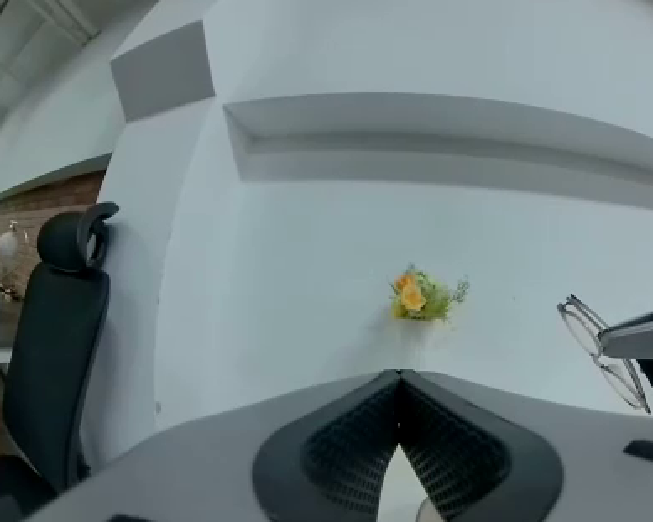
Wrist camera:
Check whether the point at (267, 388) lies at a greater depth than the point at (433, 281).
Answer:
Yep.
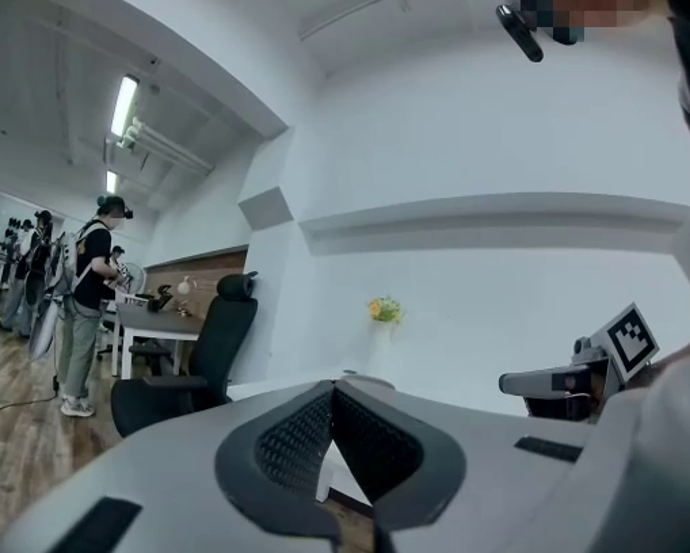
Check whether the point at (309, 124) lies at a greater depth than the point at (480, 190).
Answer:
Yep.
